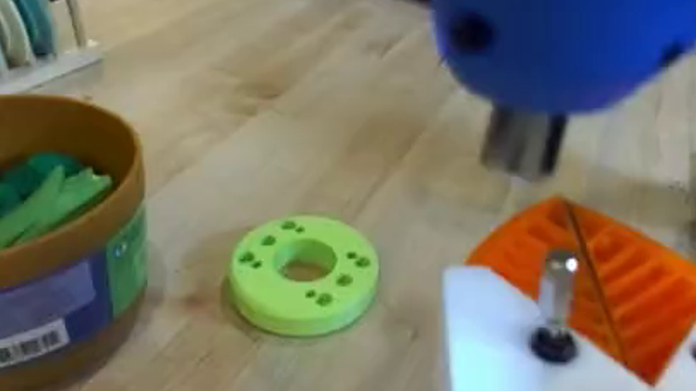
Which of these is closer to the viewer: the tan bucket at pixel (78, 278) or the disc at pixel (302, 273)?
tan bucket
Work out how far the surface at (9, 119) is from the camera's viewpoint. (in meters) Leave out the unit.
0.367
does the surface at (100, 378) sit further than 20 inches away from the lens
no
